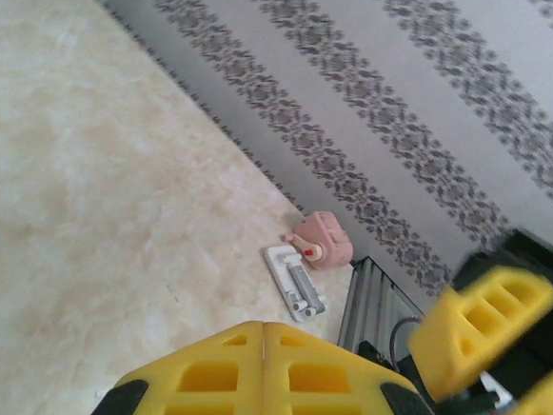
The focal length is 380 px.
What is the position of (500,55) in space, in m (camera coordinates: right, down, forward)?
(0.323, -0.219, 0.547)

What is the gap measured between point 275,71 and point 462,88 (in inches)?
11.81

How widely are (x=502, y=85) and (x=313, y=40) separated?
0.293 metres

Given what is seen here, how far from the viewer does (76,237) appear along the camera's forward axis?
1.138 ft

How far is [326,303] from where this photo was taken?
0.552 m

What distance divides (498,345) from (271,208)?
489 millimetres

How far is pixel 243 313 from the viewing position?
44.0cm

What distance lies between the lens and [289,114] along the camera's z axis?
676 millimetres

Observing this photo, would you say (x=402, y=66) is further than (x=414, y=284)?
No

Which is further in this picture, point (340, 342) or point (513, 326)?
point (340, 342)

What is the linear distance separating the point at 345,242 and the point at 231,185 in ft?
0.654

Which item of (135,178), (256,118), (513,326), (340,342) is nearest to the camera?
(513,326)

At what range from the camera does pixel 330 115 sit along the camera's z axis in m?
0.655

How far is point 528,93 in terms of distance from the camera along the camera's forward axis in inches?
21.92

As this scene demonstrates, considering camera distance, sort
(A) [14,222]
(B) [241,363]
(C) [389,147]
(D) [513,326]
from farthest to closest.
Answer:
(C) [389,147] > (A) [14,222] > (D) [513,326] > (B) [241,363]

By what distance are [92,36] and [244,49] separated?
244 millimetres

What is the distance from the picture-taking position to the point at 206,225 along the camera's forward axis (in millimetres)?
483

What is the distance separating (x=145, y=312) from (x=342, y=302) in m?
0.339

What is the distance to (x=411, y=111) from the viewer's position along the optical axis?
0.614m

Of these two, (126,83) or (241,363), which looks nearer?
(241,363)

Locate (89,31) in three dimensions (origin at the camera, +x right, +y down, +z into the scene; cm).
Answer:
(-28.1, -26.4, 54.6)

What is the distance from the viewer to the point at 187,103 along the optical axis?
61.9 cm

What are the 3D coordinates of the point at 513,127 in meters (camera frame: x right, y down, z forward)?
(0.361, -0.123, 0.580)
